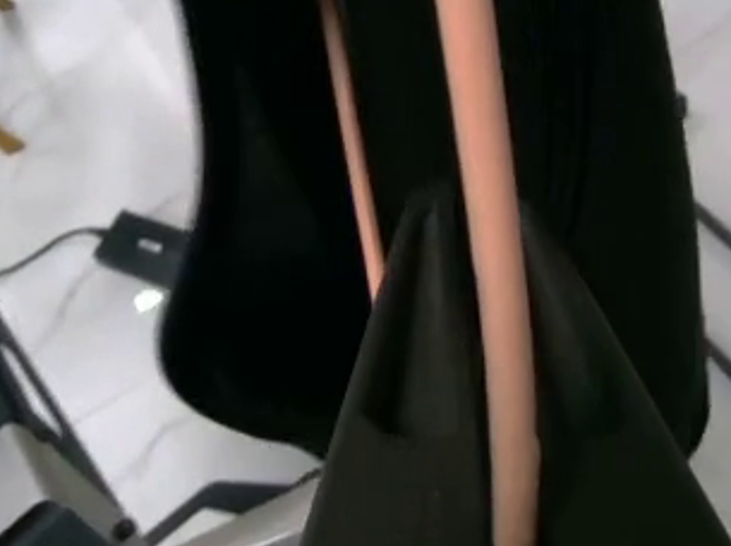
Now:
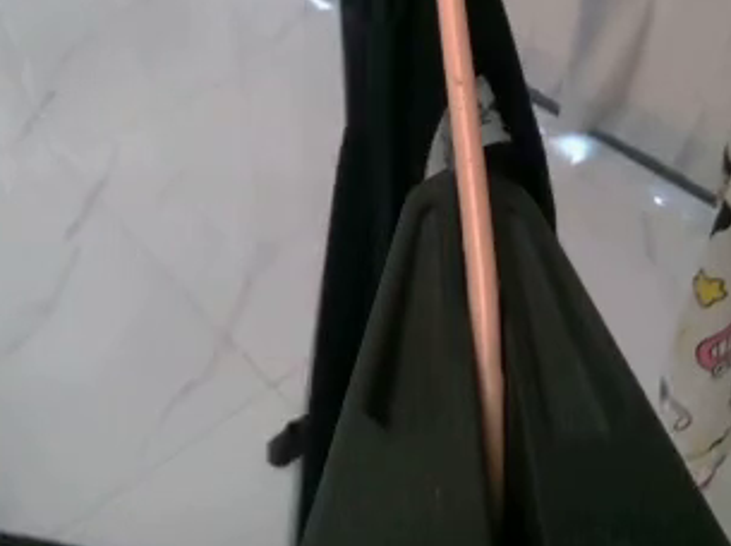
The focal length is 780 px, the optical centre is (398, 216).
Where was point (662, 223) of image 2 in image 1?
out of view
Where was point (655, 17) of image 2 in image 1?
out of view
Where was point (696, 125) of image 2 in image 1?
out of view
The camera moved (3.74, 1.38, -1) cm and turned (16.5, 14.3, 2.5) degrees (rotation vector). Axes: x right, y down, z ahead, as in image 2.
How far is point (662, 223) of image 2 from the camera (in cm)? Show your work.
Match in image 1: out of view, so can't triangulate
Depth ≈ 157.0 cm
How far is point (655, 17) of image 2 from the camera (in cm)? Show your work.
Match in image 1: out of view, so can't triangulate
Depth ≈ 152.4 cm
